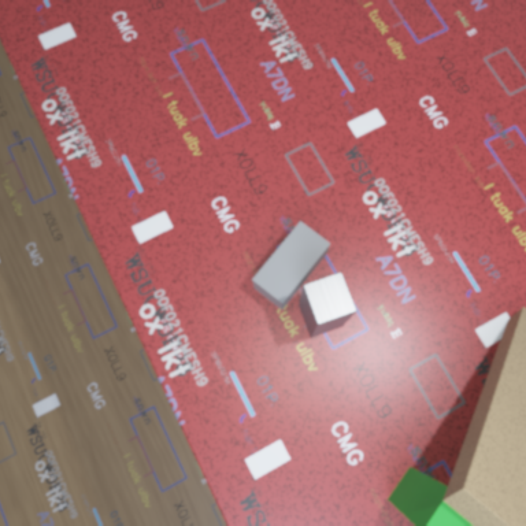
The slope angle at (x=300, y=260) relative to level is 0°.
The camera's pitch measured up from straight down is 14°.
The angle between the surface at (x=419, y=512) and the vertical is 0°.
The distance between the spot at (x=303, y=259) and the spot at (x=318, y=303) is 81 mm.
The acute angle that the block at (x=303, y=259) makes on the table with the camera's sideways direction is 51°.
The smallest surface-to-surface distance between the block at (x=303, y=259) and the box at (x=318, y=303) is 10 mm.
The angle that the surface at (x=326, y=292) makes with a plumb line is 90°.
